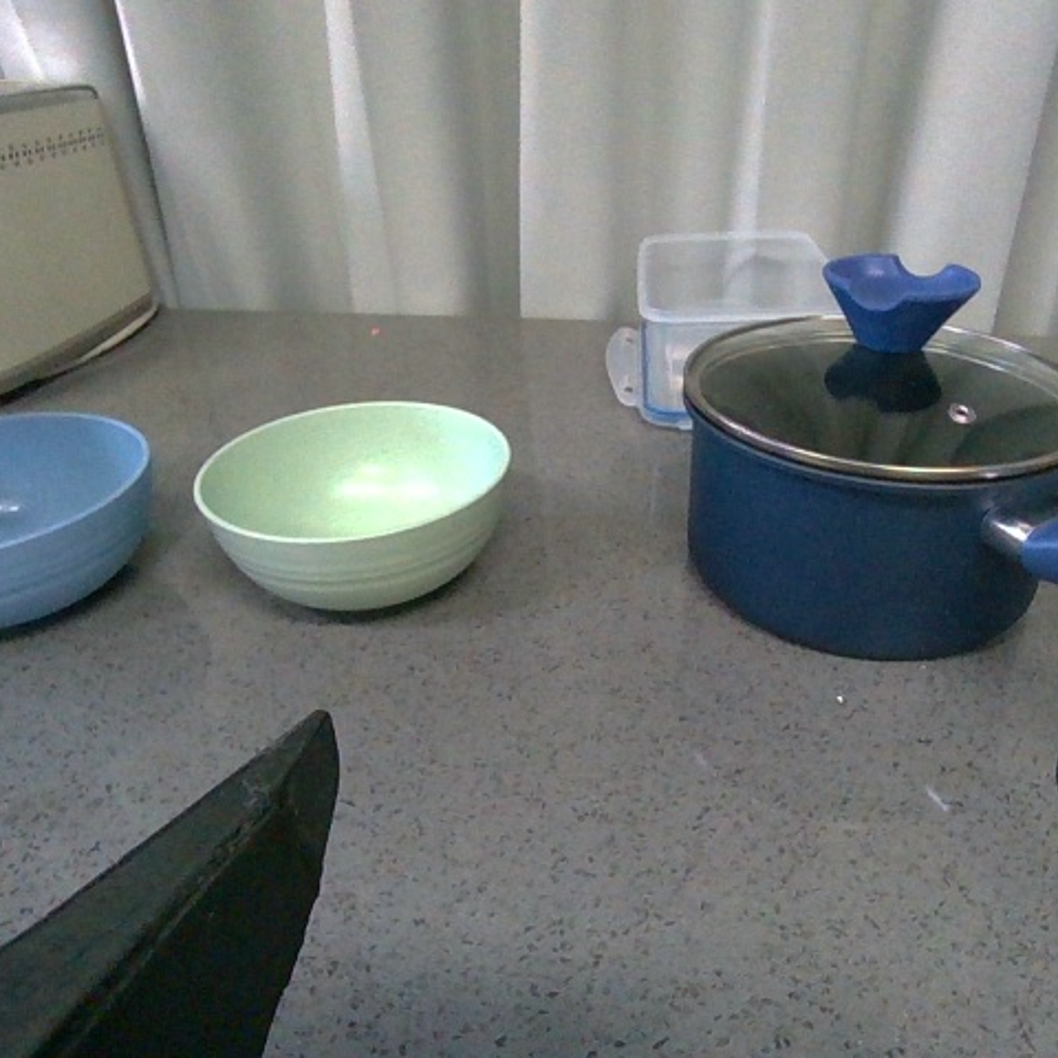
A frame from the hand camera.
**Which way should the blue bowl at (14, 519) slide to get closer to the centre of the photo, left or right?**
right

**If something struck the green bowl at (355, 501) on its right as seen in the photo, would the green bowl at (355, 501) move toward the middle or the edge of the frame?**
the edge

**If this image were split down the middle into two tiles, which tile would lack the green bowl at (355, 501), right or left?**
right

